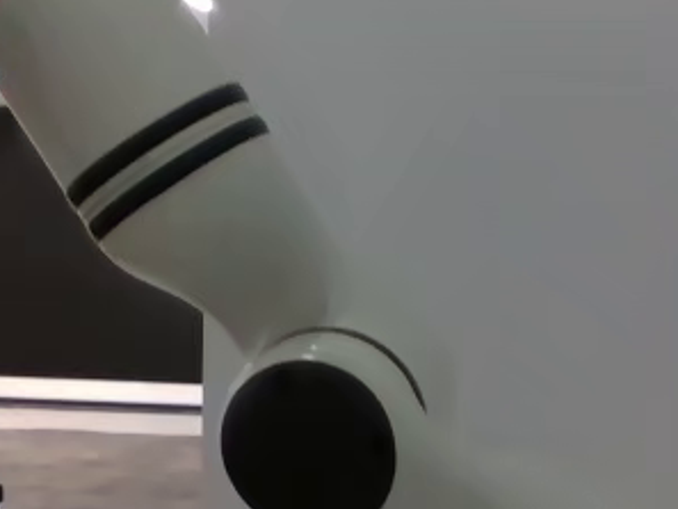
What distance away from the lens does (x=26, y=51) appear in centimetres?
41.9

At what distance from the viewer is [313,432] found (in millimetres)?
429

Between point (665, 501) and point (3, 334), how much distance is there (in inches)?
133.50

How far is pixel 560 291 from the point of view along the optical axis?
68.9 centimetres

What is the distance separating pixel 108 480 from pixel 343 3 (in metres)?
3.283

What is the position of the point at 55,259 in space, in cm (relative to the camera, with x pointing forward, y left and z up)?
(386.0, 78.2, -1.5)

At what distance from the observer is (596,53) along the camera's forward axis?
68.6 cm

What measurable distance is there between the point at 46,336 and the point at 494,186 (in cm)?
330.7

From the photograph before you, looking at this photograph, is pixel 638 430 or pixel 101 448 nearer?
pixel 638 430

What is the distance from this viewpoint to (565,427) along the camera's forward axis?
690 millimetres

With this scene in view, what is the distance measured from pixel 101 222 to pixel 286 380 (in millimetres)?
77

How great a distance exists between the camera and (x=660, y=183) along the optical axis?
68.1 cm

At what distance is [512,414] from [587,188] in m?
0.119

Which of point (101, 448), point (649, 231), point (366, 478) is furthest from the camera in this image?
point (101, 448)

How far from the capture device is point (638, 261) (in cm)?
68.3

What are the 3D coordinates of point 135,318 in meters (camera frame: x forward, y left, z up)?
(3.815, 0.559, -0.177)

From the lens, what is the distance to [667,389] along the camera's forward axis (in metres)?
0.682

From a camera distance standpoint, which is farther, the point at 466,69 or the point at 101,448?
the point at 101,448

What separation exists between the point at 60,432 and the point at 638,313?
3361mm

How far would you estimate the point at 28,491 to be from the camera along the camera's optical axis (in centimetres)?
388.5

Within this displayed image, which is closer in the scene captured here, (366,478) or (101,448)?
(366,478)

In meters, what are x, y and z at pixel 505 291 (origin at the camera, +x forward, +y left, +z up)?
(0.694, -0.084, -0.018)

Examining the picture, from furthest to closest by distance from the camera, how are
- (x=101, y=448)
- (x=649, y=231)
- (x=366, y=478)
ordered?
(x=101, y=448), (x=649, y=231), (x=366, y=478)
